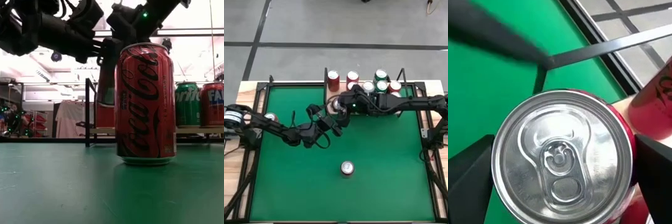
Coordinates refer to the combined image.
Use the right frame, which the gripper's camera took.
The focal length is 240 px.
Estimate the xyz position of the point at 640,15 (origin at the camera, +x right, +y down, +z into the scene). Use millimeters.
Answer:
(633, -759, 1905)

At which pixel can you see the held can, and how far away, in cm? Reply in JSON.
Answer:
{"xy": [563, 159], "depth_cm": 8.7}

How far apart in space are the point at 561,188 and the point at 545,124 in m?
0.024

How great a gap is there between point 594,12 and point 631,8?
342 millimetres

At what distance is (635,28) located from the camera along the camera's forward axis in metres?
1.820

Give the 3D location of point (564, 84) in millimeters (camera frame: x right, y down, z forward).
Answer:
(7, -44, 384)

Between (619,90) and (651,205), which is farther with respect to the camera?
(619,90)

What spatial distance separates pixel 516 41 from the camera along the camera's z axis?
0.286ft

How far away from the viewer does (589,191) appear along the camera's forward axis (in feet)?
0.276

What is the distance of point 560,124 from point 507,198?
3.3 cm

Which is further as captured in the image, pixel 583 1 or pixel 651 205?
pixel 583 1

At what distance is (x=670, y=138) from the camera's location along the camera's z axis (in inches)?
12.53

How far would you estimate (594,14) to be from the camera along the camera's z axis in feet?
5.918

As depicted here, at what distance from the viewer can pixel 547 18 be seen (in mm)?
451

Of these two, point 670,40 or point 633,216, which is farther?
point 670,40

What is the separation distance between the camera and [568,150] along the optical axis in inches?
3.43

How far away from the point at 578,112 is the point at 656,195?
4.0 centimetres

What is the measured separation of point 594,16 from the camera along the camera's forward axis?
5.878ft
